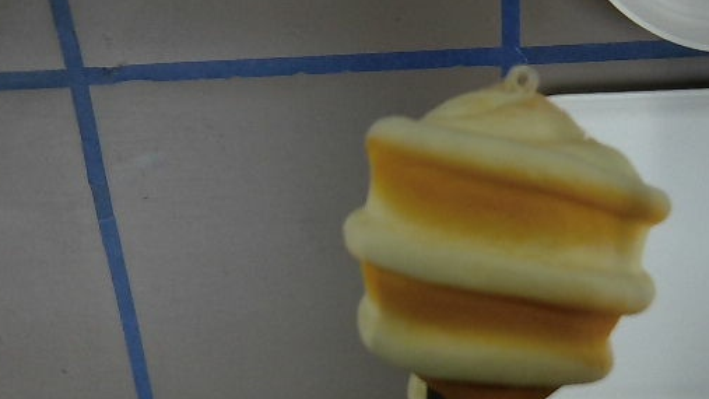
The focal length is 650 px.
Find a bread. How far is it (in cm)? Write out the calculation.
Position in the image: (504, 251)
Endpoints: (343, 229), (653, 297)
Size in the image = sqrt((653 - 343)**2 + (297 - 229)**2) = 317 px
Actual size ~ 6.1 cm
Distance = focal length * actual size / size in the image = 650 * 6.1 / 317 = 12.5 cm
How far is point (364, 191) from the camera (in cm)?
38.0
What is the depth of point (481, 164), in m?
0.115
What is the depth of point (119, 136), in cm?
36.8
